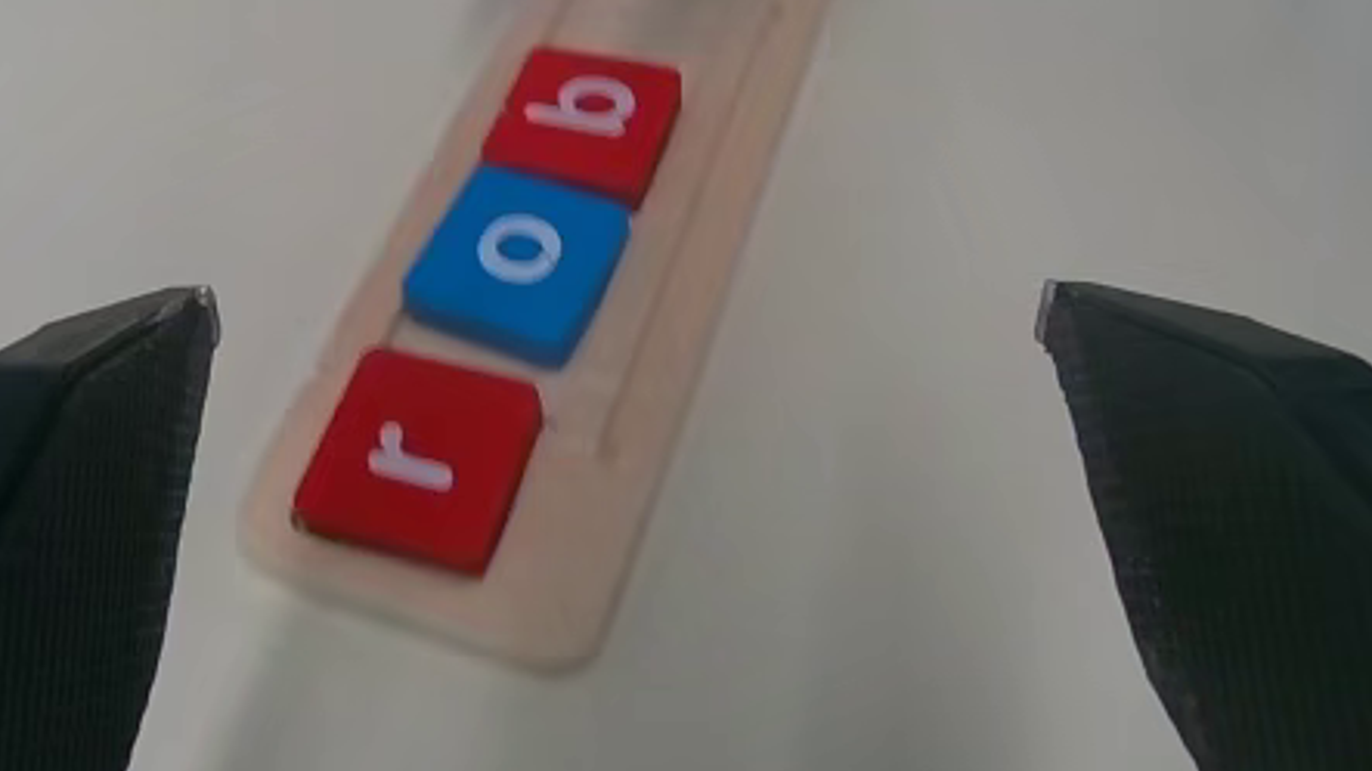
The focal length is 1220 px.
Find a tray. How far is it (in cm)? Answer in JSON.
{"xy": [701, 85], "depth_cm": 24.3}
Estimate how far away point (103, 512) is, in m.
0.079
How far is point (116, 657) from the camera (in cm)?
8.0
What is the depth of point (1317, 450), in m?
0.070
